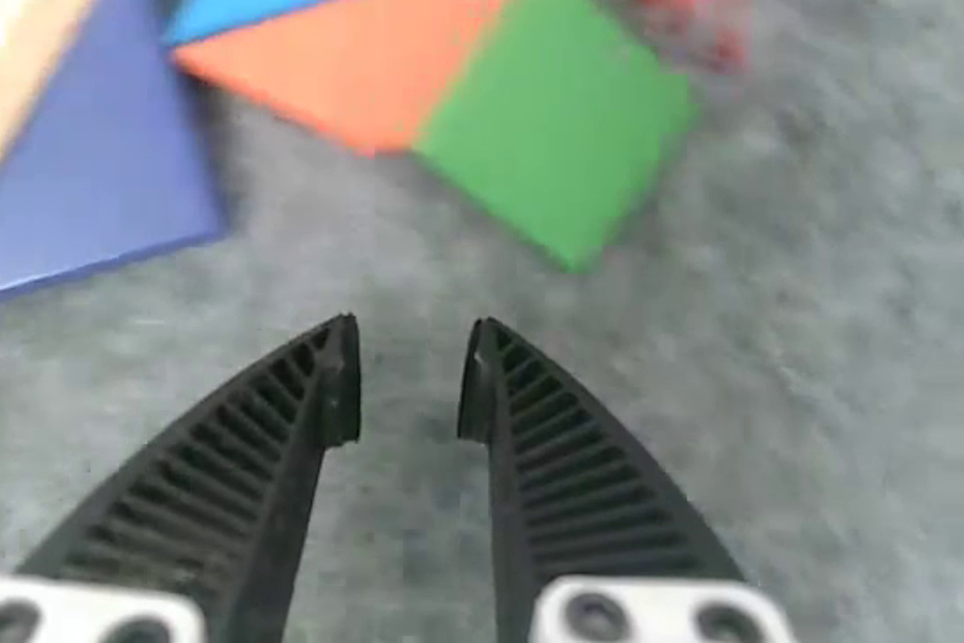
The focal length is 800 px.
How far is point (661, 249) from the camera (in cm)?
14.2
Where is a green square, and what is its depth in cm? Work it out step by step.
Pixel: (563, 118)
Edge pixels: (490, 210), (626, 28)
Size in pixels = √((626 - 490)² + (210 - 28)²) = 227 px
Physical size ≈ 3.7 cm
Distance from the camera = focal length × physical size / size in pixels = 800 × 3.7 / 227 = 13.0 cm
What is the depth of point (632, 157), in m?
0.13
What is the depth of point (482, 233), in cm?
14.0
